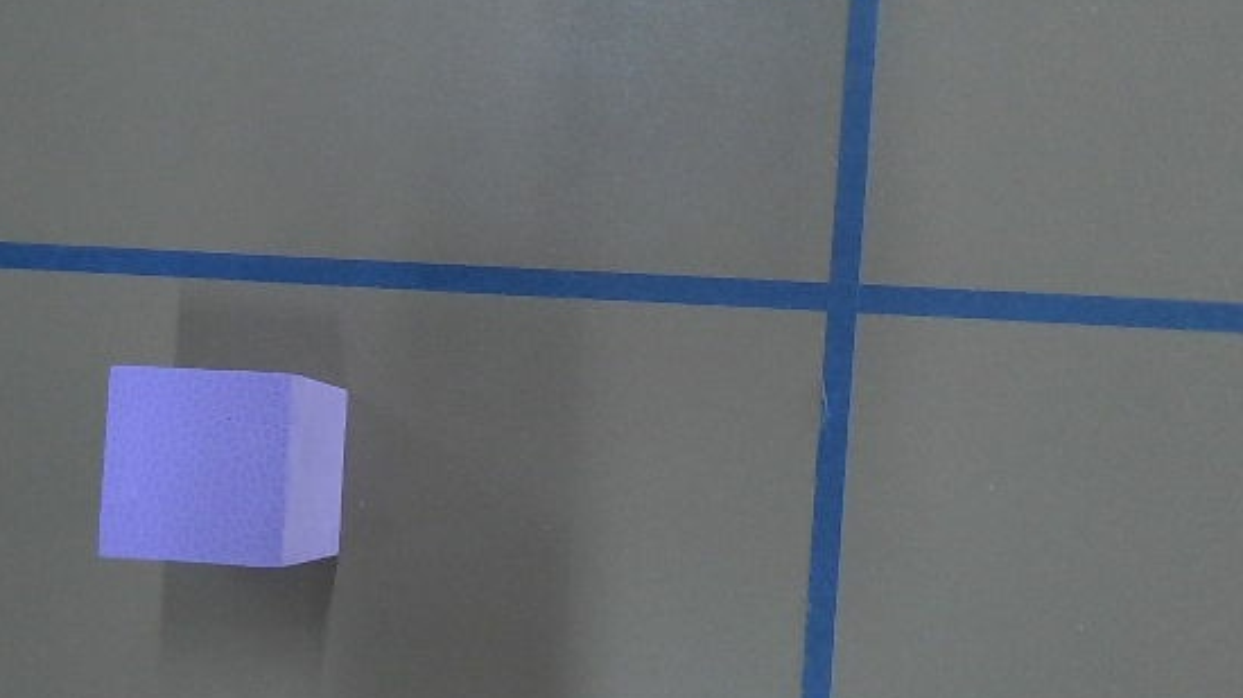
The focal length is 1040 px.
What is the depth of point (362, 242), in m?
0.38
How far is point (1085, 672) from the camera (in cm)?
35.5
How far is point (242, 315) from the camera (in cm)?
38.8
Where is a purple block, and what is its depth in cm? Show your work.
Pixel: (220, 461)
Opposite edges: (104, 459), (340, 474)
Size in pixels = sqrt((340 - 104)^2 + (474 - 459)^2) = 236 px
True size: about 7.9 cm
Depth = focal length * true size / size in pixels = 1040 * 7.9 / 236 = 34.8 cm
